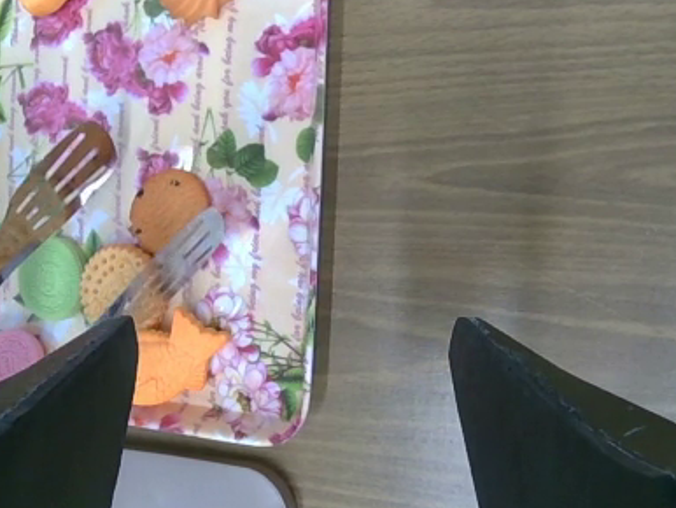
[INFO] depth to pixel [65, 141]: 32.6 cm
[INFO] depth reading for pixel [218, 21]: 32.3 cm
[INFO] depth reading for pixel [366, 286]: 30.3 cm
